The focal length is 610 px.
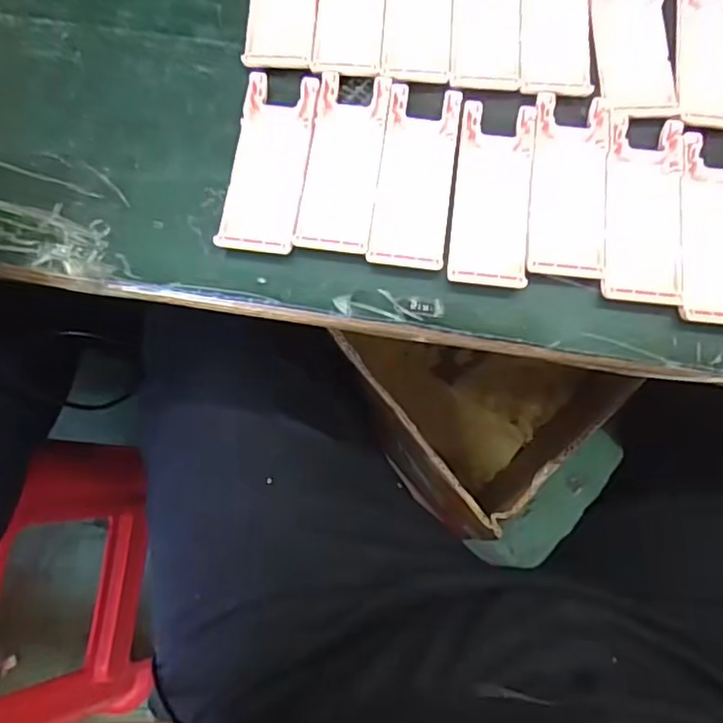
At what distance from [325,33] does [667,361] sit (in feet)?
0.857

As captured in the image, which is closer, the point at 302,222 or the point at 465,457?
the point at 302,222

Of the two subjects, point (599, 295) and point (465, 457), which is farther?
point (465, 457)

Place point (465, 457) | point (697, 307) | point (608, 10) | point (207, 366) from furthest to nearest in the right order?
point (465, 457), point (207, 366), point (608, 10), point (697, 307)

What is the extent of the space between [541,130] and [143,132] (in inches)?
8.74

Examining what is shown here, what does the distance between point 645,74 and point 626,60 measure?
1.3 centimetres

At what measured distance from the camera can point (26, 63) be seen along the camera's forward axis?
356mm

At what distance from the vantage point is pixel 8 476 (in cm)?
52.7

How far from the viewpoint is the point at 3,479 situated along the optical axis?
51.8 centimetres

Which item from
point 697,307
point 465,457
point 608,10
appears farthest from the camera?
point 465,457

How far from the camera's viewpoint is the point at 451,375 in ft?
3.210

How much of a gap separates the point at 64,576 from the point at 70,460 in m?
0.392

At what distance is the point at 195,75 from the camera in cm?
35.7

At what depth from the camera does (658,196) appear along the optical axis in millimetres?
325

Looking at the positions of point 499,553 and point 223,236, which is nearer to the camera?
point 223,236

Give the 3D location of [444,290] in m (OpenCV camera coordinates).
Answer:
(0.043, -0.037, 0.320)

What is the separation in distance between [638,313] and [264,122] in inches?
8.86

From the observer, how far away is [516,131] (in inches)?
13.16

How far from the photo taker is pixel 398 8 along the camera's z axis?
0.358 metres

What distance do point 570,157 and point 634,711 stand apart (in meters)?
0.288

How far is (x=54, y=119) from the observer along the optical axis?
1.138 feet

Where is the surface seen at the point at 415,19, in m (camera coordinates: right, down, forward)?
(0.031, -0.199, 0.356)

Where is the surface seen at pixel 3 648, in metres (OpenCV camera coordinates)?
(-0.541, 0.433, 0.926)
